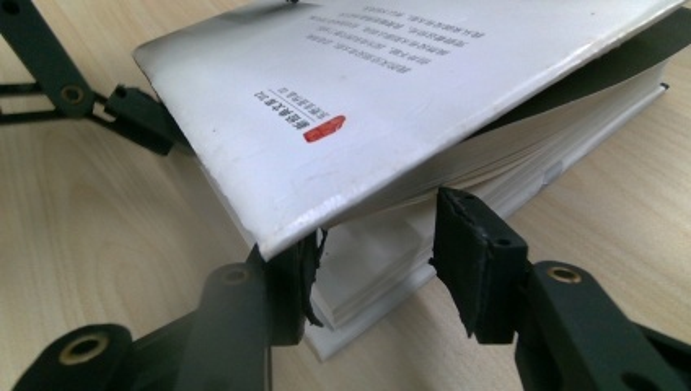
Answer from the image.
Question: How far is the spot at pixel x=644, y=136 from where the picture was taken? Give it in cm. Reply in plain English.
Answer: Estimated at 16.9 cm.

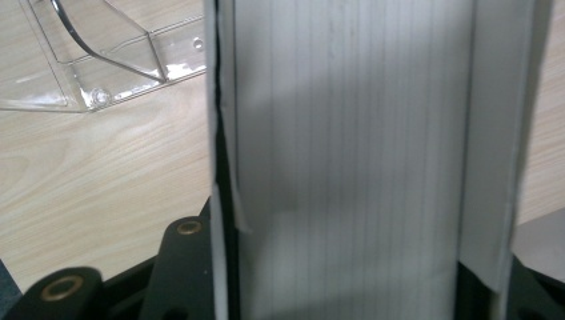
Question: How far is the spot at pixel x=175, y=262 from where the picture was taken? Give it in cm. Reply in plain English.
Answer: Estimated at 6.3 cm.

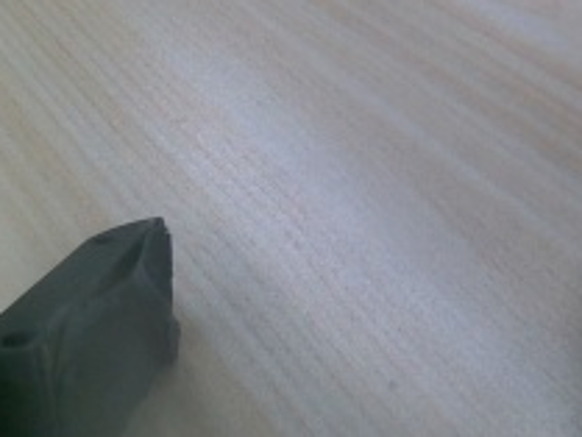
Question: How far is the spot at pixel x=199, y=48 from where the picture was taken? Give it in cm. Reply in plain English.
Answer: Estimated at 14.0 cm.

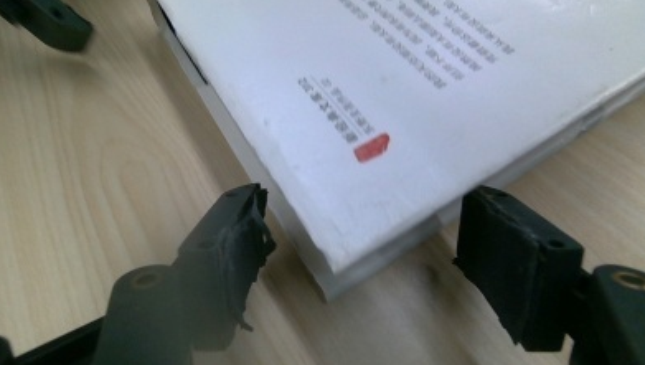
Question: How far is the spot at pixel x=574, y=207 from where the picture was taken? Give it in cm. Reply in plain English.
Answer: Estimated at 12.2 cm.

